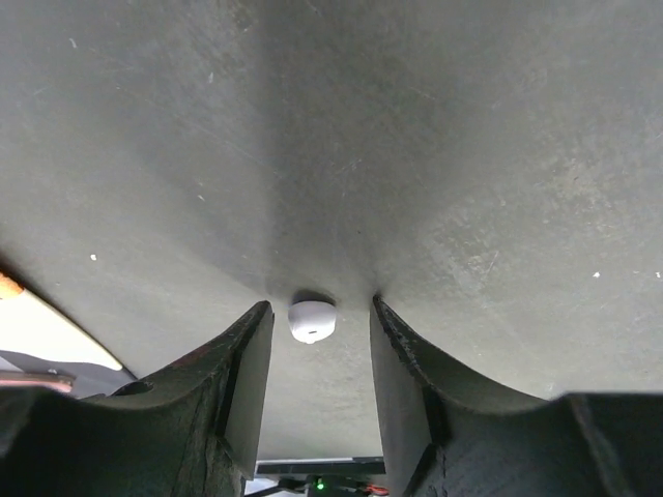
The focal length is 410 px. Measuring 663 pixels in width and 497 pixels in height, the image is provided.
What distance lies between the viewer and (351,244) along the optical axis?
123 millimetres

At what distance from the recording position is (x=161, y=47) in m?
0.08

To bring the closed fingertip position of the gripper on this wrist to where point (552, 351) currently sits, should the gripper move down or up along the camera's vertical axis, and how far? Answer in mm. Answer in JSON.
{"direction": "down", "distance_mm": 19}

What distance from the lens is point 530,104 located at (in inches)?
3.14

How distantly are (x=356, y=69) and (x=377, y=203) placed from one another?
0.04m

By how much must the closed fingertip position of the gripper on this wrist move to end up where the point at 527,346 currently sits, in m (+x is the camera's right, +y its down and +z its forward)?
(0.081, 0.017, 0.010)

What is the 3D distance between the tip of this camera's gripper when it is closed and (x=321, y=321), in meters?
0.006

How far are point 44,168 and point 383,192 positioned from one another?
9.5 cm

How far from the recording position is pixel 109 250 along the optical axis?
0.14 m

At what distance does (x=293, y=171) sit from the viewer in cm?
10.2

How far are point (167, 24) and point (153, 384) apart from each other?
0.07 meters

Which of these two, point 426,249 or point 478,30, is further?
point 426,249

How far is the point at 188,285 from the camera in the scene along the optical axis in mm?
155

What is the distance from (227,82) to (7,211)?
100mm

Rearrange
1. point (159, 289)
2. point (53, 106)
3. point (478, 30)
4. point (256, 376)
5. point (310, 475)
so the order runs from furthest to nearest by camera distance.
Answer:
1. point (310, 475)
2. point (159, 289)
3. point (256, 376)
4. point (53, 106)
5. point (478, 30)

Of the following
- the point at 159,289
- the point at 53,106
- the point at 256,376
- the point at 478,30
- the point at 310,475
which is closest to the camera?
the point at 478,30

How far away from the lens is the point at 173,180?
0.362 feet

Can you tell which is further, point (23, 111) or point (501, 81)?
point (23, 111)

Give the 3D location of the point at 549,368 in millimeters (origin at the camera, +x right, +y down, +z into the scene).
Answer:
(93, 50, 172)

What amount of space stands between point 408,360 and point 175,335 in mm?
143

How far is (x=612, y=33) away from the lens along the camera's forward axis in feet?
0.22

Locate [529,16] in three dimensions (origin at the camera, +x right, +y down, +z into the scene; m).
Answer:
(0.033, -0.040, 0.067)

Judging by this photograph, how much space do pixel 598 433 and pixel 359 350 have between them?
0.503 ft

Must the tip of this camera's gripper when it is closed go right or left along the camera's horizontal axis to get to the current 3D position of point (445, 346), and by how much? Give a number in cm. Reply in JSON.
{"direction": "right", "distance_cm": 5.1}

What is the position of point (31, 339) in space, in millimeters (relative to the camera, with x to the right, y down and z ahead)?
(-163, 48, 219)

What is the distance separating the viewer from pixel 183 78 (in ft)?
0.28

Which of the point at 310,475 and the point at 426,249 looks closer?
the point at 426,249
